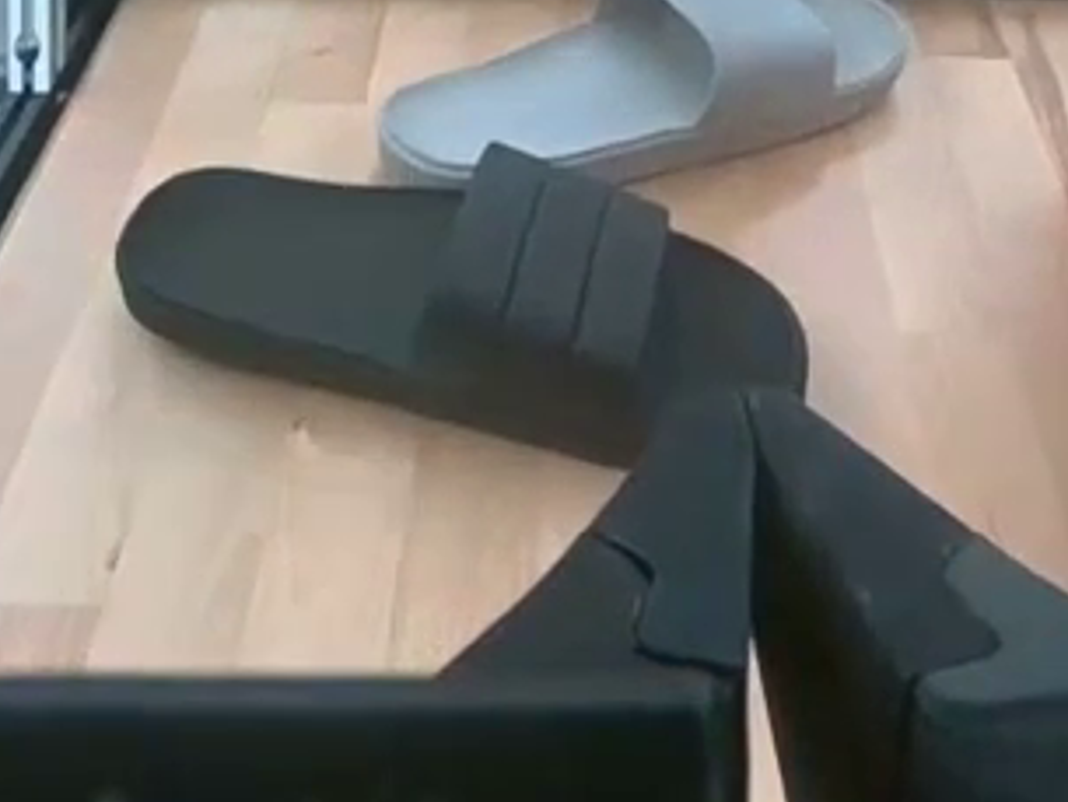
> Pulling a blind down over this picture from the top, which disappears first: the smooth grey slide located at (x=723, y=61) or the black slide located at (x=502, y=302)?
The smooth grey slide.
> Which half of the photo, right or left, would you crop off to get rid of the smooth grey slide located at (x=723, y=61)?
Right.
> Trimming the picture from its left side, which would disappear sooner: the smooth grey slide located at (x=723, y=61) or the black slide located at (x=502, y=302)?
The black slide.
